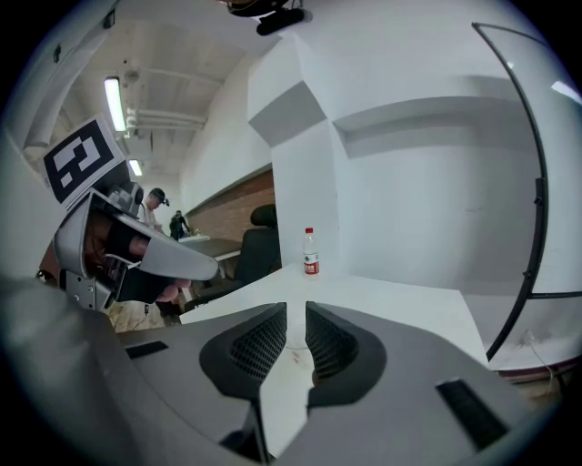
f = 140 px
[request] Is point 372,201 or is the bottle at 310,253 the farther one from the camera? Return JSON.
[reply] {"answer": "point 372,201"}
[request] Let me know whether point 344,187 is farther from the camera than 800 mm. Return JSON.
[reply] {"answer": false}
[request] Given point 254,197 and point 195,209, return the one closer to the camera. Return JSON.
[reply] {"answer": "point 254,197"}
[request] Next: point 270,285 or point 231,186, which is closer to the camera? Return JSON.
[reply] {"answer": "point 270,285"}
